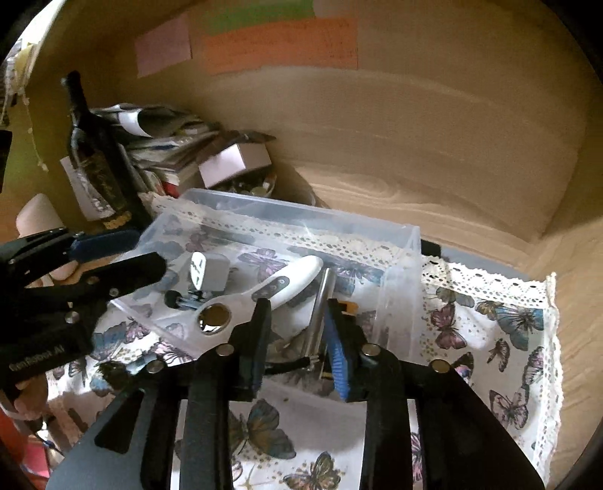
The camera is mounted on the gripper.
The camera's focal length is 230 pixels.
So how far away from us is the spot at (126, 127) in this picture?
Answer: 0.212 metres
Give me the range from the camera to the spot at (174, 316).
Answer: 0.217 metres
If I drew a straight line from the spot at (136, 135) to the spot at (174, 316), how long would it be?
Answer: 0.242 metres
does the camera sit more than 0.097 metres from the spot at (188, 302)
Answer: Yes
